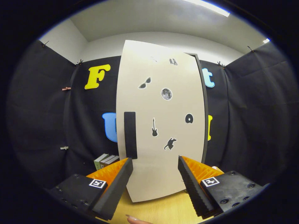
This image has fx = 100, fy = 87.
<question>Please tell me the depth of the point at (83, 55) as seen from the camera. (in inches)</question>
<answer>43.0 inches</answer>
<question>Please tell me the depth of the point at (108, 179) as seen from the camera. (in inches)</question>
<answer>3.1 inches</answer>
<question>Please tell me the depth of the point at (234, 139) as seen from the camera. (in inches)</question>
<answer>32.8 inches</answer>
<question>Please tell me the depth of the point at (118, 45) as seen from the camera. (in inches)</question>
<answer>43.9 inches</answer>
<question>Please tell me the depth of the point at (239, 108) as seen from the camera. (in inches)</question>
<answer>31.8 inches</answer>
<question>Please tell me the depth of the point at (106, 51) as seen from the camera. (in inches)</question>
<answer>43.2 inches</answer>
